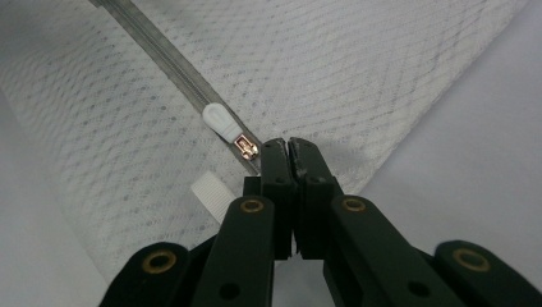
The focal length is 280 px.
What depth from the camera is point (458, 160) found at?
0.105m

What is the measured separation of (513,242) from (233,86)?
0.393 feet

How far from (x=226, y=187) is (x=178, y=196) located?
0.075ft

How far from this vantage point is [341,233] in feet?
0.206

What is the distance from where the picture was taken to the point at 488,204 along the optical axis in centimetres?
9.8

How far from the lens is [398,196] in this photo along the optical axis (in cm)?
10.6

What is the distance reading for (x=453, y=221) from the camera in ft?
0.324

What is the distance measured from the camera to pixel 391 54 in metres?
0.127

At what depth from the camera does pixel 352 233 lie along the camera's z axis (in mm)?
60

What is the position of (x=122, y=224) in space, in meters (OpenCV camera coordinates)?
(-0.061, 0.029, 0.114)

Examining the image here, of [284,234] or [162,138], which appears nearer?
[284,234]

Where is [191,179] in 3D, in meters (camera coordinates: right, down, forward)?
(-0.032, 0.011, 0.115)

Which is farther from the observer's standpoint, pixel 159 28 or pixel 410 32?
pixel 159 28

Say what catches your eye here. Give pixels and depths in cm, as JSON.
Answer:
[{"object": "zipper tape", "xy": [160, 54], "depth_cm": 14.8}]

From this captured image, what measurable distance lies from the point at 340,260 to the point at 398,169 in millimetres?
56

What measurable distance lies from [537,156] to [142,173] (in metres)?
0.155

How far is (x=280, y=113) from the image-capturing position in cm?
11.3

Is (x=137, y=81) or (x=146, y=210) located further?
(x=137, y=81)
